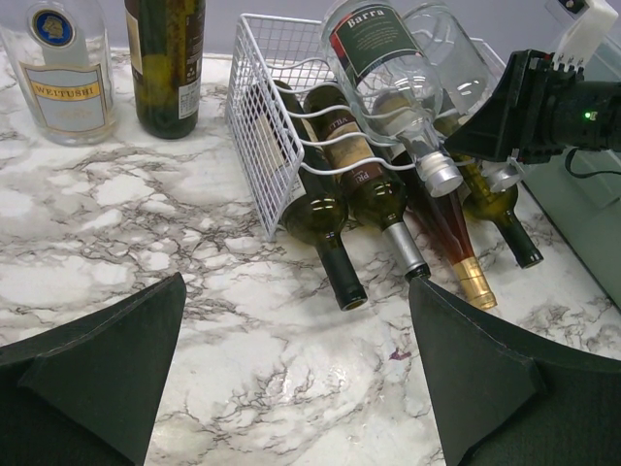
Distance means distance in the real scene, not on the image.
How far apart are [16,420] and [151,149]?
443 millimetres

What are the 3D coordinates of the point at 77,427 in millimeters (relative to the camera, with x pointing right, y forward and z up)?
(-51, 82, -41)

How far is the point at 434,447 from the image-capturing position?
0.368 meters

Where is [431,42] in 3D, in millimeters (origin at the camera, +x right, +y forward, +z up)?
(139, 446, 231)

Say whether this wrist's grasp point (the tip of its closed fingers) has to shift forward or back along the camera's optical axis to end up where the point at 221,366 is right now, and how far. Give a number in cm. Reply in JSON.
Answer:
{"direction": "forward", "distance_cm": 20.2}

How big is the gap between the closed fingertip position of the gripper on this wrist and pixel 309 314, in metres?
0.263

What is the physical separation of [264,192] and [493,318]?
0.349 metres

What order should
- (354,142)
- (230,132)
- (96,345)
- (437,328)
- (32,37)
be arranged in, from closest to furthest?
(96,345)
(437,328)
(32,37)
(354,142)
(230,132)

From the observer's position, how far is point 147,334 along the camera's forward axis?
0.379ft

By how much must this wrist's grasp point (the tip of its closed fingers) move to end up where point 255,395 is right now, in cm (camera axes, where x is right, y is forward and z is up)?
(-4.6, 19.7, -12.5)

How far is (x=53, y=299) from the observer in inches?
13.34

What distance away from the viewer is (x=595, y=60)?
53.8 centimetres

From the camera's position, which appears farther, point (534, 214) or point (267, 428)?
point (534, 214)

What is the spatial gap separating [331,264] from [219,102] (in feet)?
1.013

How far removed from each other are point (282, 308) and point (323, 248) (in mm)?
77

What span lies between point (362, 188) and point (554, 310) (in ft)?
1.056

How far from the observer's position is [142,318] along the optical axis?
11.2 centimetres

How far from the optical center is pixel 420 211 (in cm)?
49.2

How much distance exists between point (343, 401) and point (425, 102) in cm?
30.3

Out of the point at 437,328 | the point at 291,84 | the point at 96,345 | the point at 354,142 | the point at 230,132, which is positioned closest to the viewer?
the point at 96,345

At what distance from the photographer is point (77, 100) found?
38.1 centimetres

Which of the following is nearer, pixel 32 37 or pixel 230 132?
pixel 32 37

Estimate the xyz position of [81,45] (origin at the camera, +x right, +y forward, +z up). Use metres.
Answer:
(-0.213, 0.344, 0.176)

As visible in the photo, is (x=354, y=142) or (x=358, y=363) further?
(x=354, y=142)

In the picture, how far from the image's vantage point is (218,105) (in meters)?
0.536

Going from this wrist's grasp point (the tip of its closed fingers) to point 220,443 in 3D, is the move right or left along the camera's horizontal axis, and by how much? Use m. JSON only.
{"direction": "left", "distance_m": 0.072}

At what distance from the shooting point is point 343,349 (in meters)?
0.394
